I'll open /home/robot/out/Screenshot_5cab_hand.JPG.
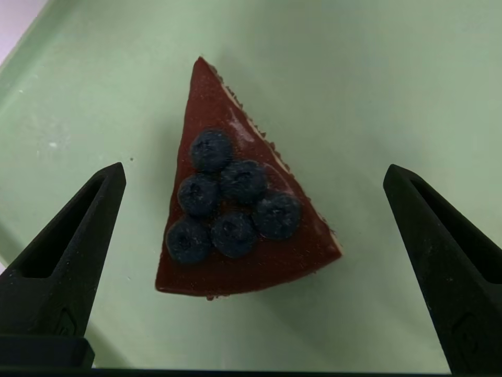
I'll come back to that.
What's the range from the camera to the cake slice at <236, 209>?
approximately 4.6 in
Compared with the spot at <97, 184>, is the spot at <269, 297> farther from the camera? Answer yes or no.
yes
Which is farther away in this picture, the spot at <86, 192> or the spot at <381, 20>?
the spot at <381, 20>
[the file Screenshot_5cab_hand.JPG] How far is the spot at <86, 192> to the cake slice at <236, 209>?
approximately 1.9 in
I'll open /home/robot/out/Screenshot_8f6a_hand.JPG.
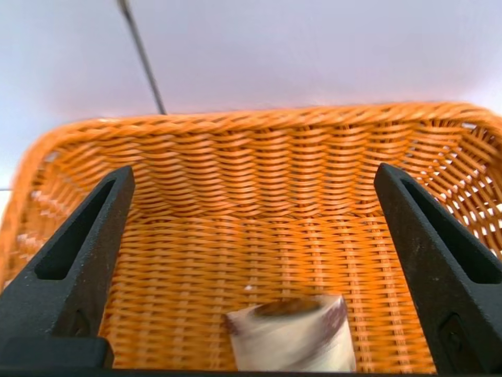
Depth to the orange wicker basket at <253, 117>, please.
approximately 8.3 in
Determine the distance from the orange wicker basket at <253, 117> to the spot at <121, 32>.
approximately 3.4 in
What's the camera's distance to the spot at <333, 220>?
approximately 10.6 in
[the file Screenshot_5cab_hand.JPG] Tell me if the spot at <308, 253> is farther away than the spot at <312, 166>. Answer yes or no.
no
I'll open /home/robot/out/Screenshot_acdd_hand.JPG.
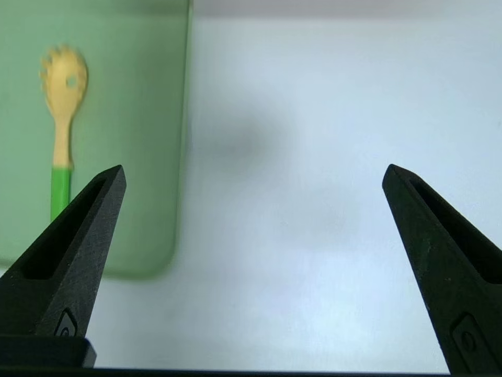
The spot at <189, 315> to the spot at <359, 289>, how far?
approximately 5.6 in
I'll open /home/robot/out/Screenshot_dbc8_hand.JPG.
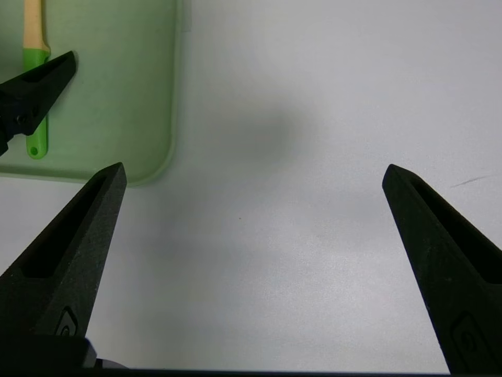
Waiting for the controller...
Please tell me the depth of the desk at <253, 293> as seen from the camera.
approximately 9.8 in
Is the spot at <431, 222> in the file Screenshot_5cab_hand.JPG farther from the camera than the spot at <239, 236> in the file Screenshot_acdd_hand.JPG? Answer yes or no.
no
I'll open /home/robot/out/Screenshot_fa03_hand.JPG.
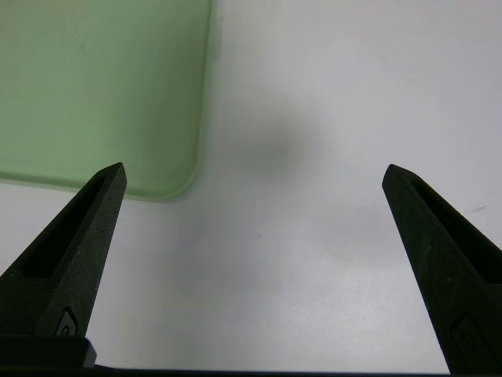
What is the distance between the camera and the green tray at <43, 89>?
approximately 10.5 in
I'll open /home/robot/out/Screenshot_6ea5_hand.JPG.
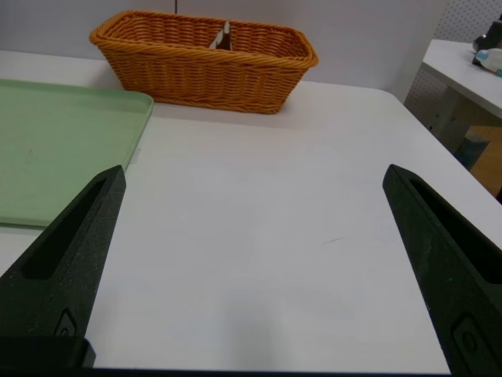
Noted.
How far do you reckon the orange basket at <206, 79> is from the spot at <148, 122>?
approximately 3.7 in
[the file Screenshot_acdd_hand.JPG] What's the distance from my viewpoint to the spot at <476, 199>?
approximately 11.2 in
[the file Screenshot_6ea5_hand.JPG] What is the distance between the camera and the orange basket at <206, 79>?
approximately 17.4 in
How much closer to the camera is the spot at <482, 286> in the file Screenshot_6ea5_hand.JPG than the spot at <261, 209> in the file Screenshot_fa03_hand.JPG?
7.2 in
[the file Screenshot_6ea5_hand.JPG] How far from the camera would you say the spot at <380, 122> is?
approximately 20.7 in
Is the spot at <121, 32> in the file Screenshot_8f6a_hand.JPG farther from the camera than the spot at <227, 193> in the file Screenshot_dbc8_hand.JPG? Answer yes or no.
no
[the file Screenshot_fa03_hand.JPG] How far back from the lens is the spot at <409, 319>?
approximately 9.8 in
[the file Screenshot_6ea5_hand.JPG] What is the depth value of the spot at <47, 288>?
approximately 2.6 in
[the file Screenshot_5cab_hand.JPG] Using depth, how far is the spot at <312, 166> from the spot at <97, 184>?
approximately 3.9 in
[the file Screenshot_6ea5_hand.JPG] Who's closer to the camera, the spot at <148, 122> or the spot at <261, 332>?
the spot at <261, 332>
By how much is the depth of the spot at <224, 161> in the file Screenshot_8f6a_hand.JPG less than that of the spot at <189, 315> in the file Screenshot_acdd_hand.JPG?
2.1 in
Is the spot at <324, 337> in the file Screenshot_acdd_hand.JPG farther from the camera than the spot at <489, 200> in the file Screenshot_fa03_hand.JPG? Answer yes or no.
yes
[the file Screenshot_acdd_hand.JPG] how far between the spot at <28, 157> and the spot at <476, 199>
approximately 14.9 in
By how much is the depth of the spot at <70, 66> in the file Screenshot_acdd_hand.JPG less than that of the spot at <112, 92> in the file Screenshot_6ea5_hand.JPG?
6.9 in
